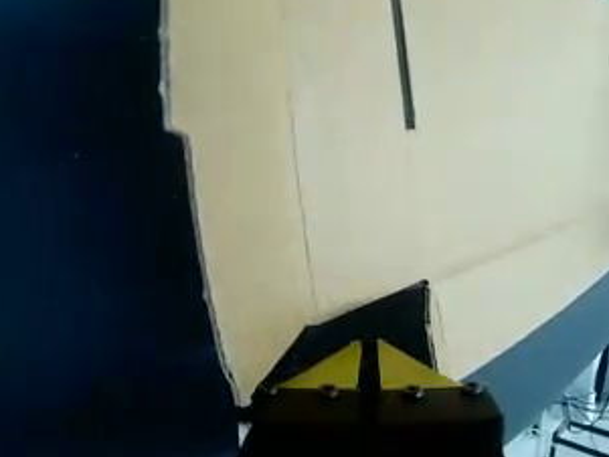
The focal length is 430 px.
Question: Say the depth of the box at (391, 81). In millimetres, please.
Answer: ~116 mm

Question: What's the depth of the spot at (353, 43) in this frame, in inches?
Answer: ~4.2 in

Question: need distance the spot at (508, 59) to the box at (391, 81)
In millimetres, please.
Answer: ~68 mm

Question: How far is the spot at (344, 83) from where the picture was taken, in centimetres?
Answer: ~10.8 cm

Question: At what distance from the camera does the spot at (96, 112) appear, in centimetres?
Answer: ~7.8 cm

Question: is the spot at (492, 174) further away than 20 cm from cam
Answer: Nope

